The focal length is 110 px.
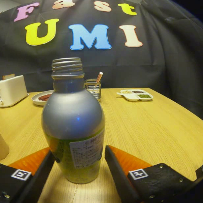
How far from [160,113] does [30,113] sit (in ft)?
1.616

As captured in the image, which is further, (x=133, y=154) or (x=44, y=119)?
(x=133, y=154)

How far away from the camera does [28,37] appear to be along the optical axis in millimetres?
585

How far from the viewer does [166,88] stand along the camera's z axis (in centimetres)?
70.7

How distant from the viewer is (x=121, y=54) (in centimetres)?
71.0

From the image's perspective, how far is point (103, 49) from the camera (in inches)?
27.37

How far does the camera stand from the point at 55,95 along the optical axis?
89 mm

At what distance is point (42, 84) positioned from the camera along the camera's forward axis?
0.757 meters

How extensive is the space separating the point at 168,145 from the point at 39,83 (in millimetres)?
907

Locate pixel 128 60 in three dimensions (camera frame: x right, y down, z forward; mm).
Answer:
(209, -345, 724)

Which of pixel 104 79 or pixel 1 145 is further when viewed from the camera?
pixel 104 79

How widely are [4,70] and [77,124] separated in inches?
43.12

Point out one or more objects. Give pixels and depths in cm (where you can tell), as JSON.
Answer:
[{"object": "wire holder", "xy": [93, 88]}, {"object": "wooden table", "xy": [158, 127], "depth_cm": 26.9}, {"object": "plate", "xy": [36, 100], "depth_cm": 43.1}, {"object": "divided tray", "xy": [135, 95], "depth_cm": 48.3}, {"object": "uncapped bottle", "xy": [73, 124], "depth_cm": 8.0}, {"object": "white toaster", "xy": [10, 90], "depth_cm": 43.8}]

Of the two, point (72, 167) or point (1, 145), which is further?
point (1, 145)

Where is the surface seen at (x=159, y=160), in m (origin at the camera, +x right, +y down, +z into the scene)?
(0.128, 0.132, 0.167)

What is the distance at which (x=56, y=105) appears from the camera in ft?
0.275

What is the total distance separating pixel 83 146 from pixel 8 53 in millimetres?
1087

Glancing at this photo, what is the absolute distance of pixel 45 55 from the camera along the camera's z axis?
67.4 cm
